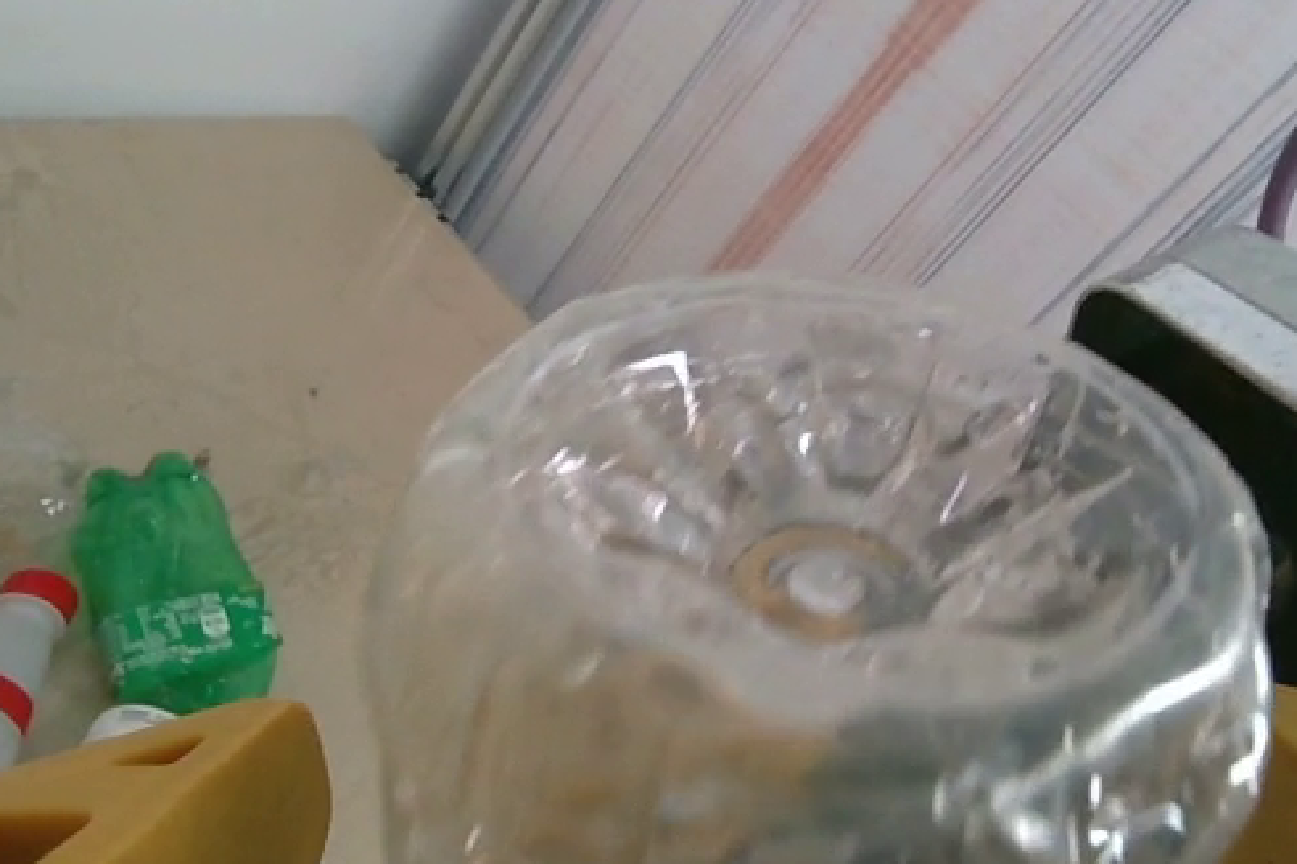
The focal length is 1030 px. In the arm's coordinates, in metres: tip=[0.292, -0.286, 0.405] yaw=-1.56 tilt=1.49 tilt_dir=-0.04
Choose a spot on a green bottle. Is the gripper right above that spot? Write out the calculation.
Green bottle: at (180, 616)
Spot straight below the gripper: (745, 733)
Gap right in the image ≈ -0.057 m
Gap up in the image ≈ 0.252 m
Image right, in the arm's axes = (cos(yaw), sin(yaw)) = (cos(-1.56), sin(-1.56)) = (0.011, -1.000)
Image up, in the arm's axes = (-sin(yaw), cos(yaw)) = (1.000, 0.011)
Move = gap right * image right + gap up * image up = -0.057 * (0.011, -1.000) + 0.252 * (1.000, 0.011) = (0.251, 0.060) m
New position = tip + move = (0.292, -0.286) + (0.251, 0.060) = (0.543, -0.226) m
Length of the move = sqrt(0.251^2 + 0.060^2) = 0.258 m
Lined up (within 0.02 m)? 0.258 >= 0.02, so no
